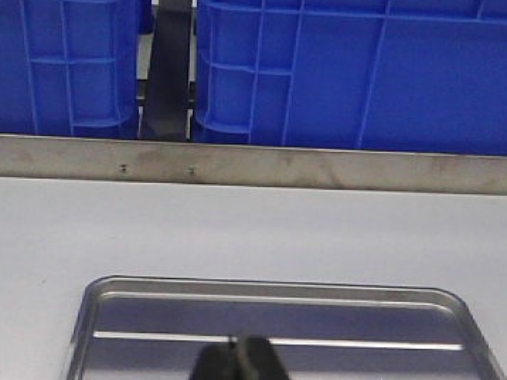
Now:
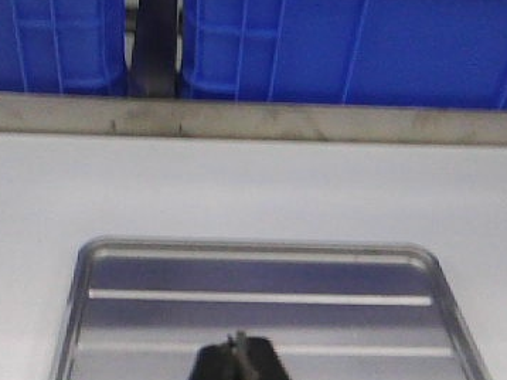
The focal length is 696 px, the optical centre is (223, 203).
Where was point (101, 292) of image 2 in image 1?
[107, 333]
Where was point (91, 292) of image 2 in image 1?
[96, 333]
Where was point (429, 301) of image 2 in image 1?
[460, 347]
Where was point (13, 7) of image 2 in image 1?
[25, 45]
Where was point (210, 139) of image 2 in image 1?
[222, 183]
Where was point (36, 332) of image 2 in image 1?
[37, 374]
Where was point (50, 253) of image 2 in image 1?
[54, 292]
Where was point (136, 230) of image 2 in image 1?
[146, 270]
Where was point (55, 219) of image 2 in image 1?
[61, 258]
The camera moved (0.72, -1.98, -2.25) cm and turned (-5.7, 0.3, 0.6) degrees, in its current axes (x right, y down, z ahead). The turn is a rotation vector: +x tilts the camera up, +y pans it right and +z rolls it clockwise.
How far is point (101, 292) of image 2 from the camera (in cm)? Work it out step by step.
In image 1: (107, 333)
Lens distortion: small
Corrected for the turn = (107, 333) rotated by (5.7, -0.3, -0.6) degrees = (106, 264)
Disparity in y = 264 − 292 = -28 px
Pixels from centre = 264 − 203 = 61 px
Depth = (focal length × move down − pixels from centre × move ahead) / disparity = (696 × (-1.98) − 61 × (-2.25)) / (-28) = (-1378.08 − (-137.25)) / (-28) = -1240.83 / (-28) = 44.3 cm
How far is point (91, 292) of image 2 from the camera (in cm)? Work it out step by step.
In image 1: (96, 333)
Lens distortion: small
Corrected for the turn = (96, 333) rotated by (5.7, -0.3, -0.6) degrees = (95, 264)
Disparity in y = 264 − 292 = -28 px
Pixels from centre = 264 − 203 = 61 px
Depth = (focal length × move down − pixels from centre × move ahead) / disparity = (696 × (-1.98) − 61 × (-2.25)) / (-28) = (-1378.08 − (-137.25)) / (-28) = -1240.83 / (-28) = 44.3 cm
